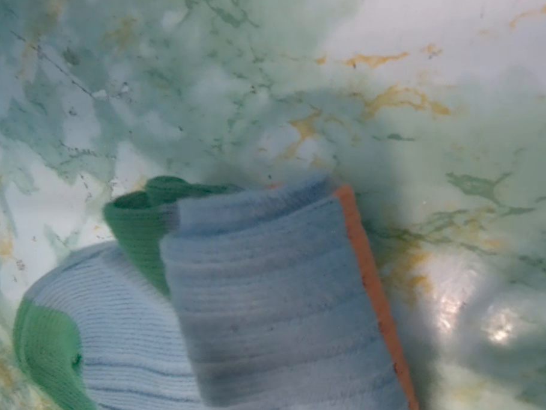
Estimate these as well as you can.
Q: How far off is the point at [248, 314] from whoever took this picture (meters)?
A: Approx. 0.106 meters.
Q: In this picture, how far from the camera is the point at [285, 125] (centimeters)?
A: Approx. 13.1 centimeters.
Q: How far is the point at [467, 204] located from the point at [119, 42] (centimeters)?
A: Approx. 14.5 centimeters.
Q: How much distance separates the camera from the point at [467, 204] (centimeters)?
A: Approx. 9.2 centimeters.
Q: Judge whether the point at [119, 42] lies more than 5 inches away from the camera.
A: Yes.
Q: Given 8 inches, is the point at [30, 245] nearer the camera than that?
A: No.
